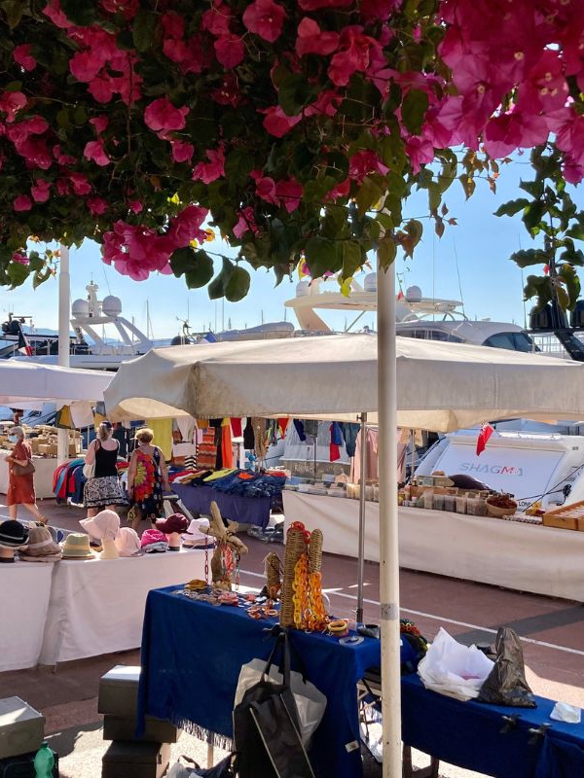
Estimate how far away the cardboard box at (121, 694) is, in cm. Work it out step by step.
Endpoints: (119, 665), (119, 717)
Actual size ≈ 29.1 cm
Size in pixels = 717 − 665 = 52 px
Focal length ≈ 870 px
Distance from the camera = focal length × actual size ÷ size in pixels = 870 × 29.1 ÷ 52 = 486.9 cm
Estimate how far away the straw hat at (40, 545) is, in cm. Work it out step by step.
Endpoints: (19, 551), (61, 551)
Actual size ≈ 32.3 cm
Size in pixels = 61 − 19 = 42 px
Distance from the camera = focal length × actual size ÷ size in pixels = 870 × 32.3 ÷ 42 = 669.1 cm
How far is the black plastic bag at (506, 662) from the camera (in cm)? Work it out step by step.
Endpoints: (506, 626), (506, 706)
Actual size ≈ 34.2 cm
Size in pixels = 706 − 626 = 80 px
Distance from the camera = focal length × actual size ÷ size in pixels = 870 × 34.2 ÷ 80 = 371.9 cm
